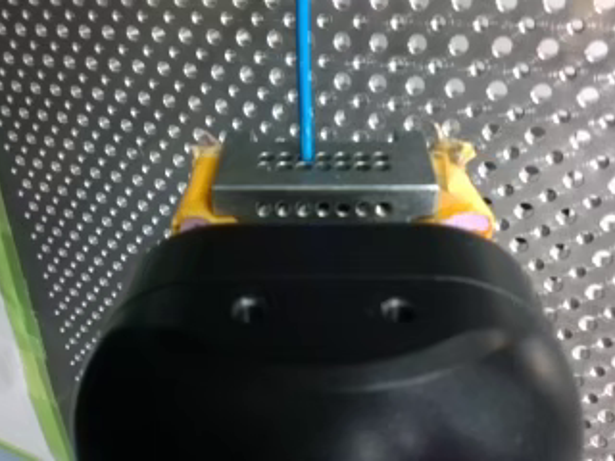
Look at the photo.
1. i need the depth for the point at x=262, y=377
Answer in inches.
2.8 inches.
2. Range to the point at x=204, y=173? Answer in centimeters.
13.3 centimeters.
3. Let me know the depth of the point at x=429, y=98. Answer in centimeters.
29.6 centimeters.
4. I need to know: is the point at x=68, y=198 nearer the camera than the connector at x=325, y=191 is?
No.
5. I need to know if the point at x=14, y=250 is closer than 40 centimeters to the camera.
No.
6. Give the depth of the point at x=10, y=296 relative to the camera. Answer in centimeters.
56.5 centimeters.
